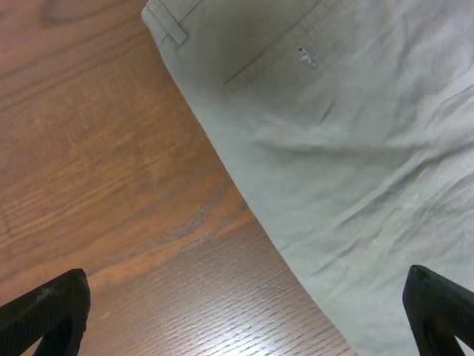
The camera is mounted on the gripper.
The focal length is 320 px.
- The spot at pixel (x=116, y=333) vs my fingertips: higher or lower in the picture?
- lower
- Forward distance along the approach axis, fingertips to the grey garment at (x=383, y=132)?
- 172mm
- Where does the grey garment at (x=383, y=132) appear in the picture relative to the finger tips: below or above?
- above
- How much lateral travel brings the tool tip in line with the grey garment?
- right 108mm
